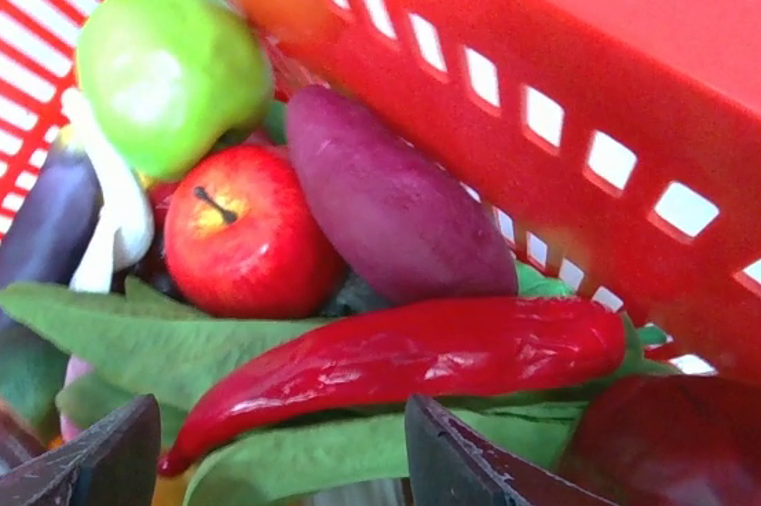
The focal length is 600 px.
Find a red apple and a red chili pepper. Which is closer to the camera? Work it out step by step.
Red apple: pixel (252, 257), depth ~ 22.2 cm
Red chili pepper: pixel (498, 345), depth ~ 17.1 cm
Compare the depths: 17.1 < 22.2
Closer to the camera: red chili pepper
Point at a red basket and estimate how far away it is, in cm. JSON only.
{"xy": [652, 116], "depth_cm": 10.5}
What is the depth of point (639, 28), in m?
0.095
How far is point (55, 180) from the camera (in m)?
0.294
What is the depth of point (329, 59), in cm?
20.3
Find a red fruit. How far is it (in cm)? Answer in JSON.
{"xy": [694, 448], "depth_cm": 12.8}
